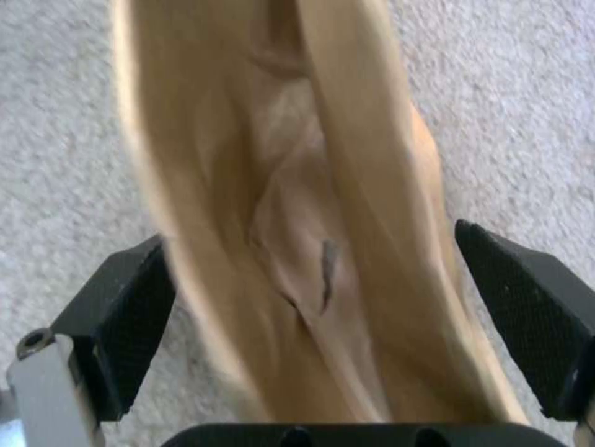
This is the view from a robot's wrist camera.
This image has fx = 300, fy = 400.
Input: How far into the scene is the surface at [552, 153], counting from the camera in millimetres? No need to be exact.
Output: About 165 millimeters
Input: Is it more than 100 millimeters from the camera to the surface at [580, 57]? True or false?
Output: True
Input: what is distance of the surface at [568, 149] to the camera
(in millimetres) No need to be exact.
Output: About 167 millimeters
Input: depth from camera for the surface at [535, 234]
(in millimetres) No need to be exact.
Output: About 159 millimeters
Input: does the surface at [581, 158] sit further than 68 millimeters away from the lens
True or false?
Output: True
Input: Estimate how far from the lens the surface at [574, 248] is. (in millimetres) No need to be exact.
Output: About 163 millimeters
Input: Estimate depth: the surface at [577, 259]. (in millimetres) No need to be exact.
Output: About 163 millimeters
